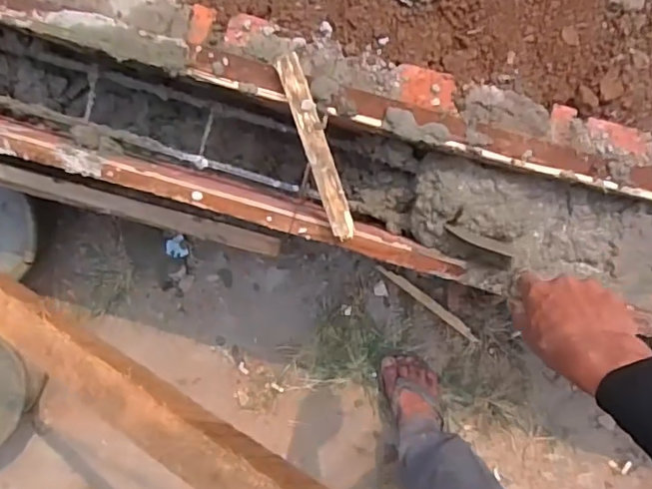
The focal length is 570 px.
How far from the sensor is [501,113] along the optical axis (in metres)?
0.920

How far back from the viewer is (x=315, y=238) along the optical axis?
0.687 m

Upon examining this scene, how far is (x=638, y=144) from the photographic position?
91.1cm

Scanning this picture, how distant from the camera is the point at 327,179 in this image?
2.132ft

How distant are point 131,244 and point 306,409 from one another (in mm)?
474

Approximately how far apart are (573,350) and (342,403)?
2.282ft

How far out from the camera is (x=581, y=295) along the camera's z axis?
51.5 cm

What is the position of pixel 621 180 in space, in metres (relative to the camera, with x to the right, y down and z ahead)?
(0.334, -0.073, 0.639)

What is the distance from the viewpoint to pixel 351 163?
29.82 inches

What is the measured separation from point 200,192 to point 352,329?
1.712 ft

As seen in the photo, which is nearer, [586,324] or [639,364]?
[639,364]

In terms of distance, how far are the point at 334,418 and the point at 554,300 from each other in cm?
69.6

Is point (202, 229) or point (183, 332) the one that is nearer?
point (202, 229)

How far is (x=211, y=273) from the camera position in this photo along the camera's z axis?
1130mm

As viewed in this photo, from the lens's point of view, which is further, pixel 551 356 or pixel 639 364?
pixel 551 356

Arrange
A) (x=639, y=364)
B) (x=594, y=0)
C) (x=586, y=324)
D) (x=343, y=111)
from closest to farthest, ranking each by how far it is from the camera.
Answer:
1. (x=639, y=364)
2. (x=586, y=324)
3. (x=343, y=111)
4. (x=594, y=0)

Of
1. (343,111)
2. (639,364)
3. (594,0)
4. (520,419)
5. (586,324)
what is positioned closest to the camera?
(639,364)

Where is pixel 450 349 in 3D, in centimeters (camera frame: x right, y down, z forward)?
(24.5, 20.6, 110.9)

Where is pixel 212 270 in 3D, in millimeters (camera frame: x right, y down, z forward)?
(-227, 53, 1130)

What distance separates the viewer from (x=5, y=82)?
0.749 m

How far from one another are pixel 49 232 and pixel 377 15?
2.382 feet

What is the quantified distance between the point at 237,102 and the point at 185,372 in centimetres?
64.3
